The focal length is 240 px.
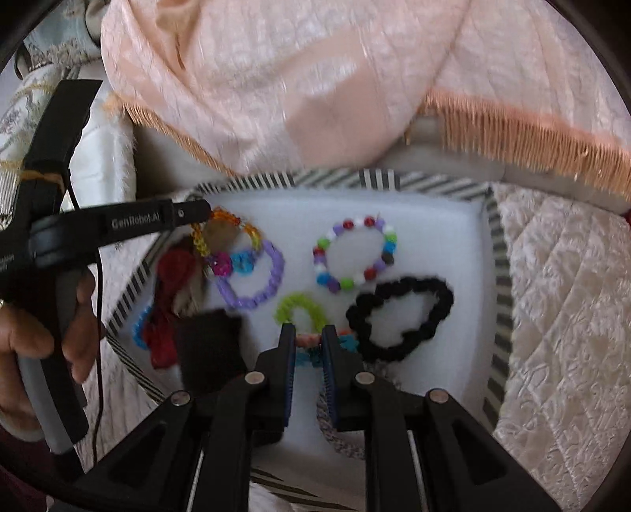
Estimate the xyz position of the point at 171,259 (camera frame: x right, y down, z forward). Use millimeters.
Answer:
(-122, -9, 197)

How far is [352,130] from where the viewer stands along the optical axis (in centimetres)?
18.7

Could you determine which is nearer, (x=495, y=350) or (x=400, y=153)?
(x=495, y=350)

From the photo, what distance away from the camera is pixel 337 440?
0.114 meters

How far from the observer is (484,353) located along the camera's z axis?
0.347 ft

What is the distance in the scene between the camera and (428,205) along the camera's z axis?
179 mm

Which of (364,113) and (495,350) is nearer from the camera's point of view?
(495,350)

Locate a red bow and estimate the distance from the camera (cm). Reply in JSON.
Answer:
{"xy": [167, 299], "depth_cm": 19.3}

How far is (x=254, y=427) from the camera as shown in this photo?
66 millimetres

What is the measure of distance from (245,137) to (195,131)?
2.72 inches

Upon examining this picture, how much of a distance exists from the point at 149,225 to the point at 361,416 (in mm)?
128

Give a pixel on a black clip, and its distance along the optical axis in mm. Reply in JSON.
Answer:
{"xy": [209, 345], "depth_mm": 139}

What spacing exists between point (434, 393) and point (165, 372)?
0.216 metres

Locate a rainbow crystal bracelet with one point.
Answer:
(220, 241)

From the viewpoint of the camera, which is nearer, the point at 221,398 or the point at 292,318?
the point at 221,398

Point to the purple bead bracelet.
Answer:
[256,279]

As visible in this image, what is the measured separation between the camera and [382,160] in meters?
0.212

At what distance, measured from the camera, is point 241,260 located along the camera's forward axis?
0.698ft

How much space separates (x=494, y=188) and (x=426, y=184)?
2.24 inches

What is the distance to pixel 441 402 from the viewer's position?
0.061 meters

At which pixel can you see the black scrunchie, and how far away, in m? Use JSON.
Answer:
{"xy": [398, 315], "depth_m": 0.147}

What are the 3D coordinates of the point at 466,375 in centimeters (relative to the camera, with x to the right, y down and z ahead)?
(9.6, 6.3, 10.9)

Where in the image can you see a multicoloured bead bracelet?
[355, 251]
